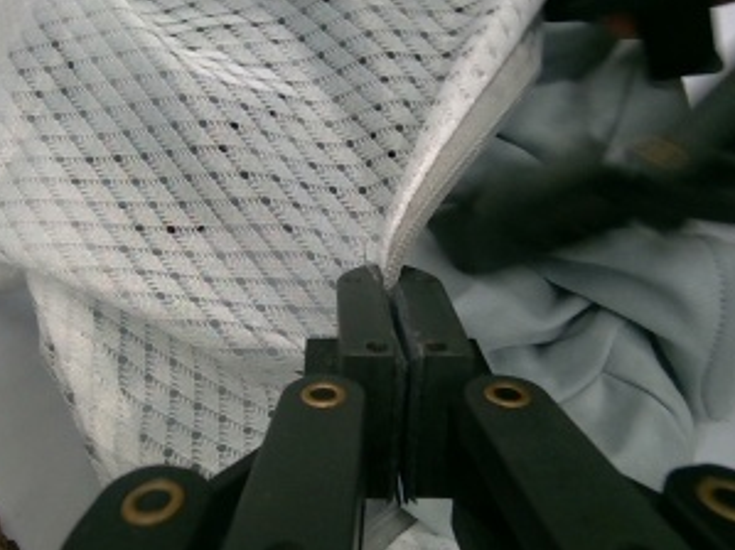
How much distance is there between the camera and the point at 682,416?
16.9 cm

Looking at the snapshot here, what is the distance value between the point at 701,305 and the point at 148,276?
152 millimetres

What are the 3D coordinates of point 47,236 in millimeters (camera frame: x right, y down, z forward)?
(-86, -10, 137)

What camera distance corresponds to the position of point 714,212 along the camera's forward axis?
118mm

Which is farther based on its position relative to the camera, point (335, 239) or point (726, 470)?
point (335, 239)

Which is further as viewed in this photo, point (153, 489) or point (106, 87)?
point (106, 87)

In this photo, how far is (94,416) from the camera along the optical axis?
129 mm

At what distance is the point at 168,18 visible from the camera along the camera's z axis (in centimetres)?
15.2

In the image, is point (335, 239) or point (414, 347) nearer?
point (414, 347)

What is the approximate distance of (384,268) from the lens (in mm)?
105

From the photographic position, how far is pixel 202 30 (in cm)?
15.3

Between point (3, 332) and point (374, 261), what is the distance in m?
0.135

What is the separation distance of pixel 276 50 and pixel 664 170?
10.5 centimetres

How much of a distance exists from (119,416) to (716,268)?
0.166 metres

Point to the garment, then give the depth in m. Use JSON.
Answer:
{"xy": [605, 308], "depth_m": 0.167}

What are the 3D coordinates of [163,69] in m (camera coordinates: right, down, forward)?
(-0.054, -0.055, 0.137)

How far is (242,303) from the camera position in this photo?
5.13 inches

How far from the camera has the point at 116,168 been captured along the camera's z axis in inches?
5.55
